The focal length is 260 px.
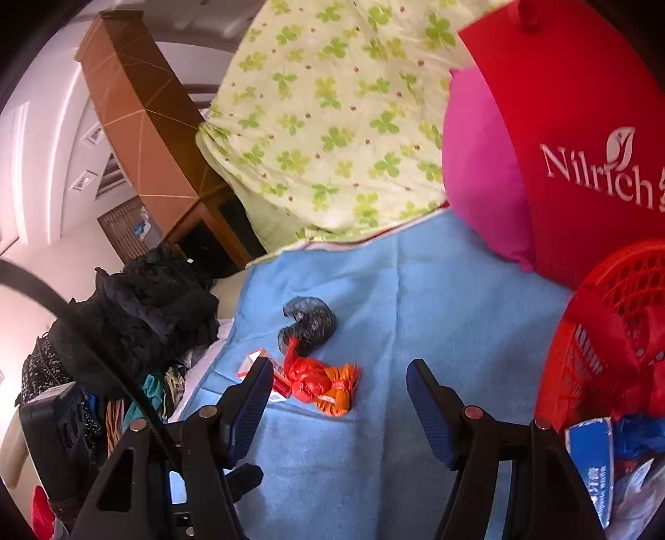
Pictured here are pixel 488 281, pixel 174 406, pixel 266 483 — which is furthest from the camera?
pixel 174 406

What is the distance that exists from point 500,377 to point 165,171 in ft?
4.286

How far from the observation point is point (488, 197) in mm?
311

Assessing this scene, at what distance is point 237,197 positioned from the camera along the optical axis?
1103 mm

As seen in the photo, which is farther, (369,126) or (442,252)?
(369,126)

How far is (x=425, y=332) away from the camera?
1.079ft

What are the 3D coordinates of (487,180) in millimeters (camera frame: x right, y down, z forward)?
(218, -163, 297)

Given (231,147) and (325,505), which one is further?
(231,147)

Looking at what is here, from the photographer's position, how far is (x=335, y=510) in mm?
190

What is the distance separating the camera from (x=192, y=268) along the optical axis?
100.0 cm

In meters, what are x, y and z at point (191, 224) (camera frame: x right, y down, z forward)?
(-0.661, -0.317, 0.999)

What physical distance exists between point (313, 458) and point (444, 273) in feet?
1.135

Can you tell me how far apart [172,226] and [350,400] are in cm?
116.8

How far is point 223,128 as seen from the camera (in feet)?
2.928

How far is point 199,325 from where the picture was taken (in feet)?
2.489

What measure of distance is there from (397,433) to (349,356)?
0.516 feet

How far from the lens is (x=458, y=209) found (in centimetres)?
46.4
